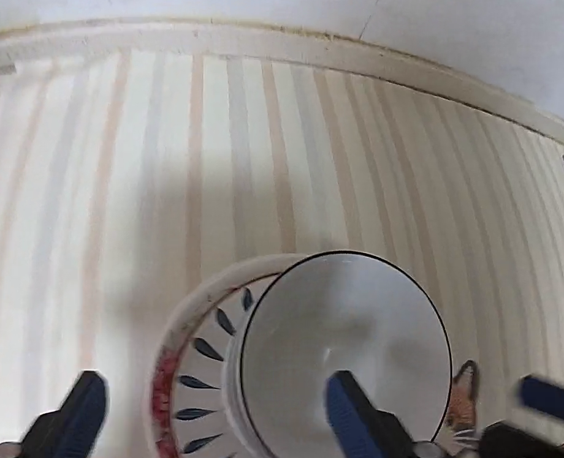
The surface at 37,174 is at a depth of 29.7 centimetres.
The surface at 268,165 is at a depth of 35.7 centimetres.
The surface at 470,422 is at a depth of 29.8 centimetres.
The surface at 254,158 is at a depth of 35.7 centimetres.
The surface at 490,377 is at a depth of 32.7 centimetres.
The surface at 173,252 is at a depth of 29.7 centimetres.
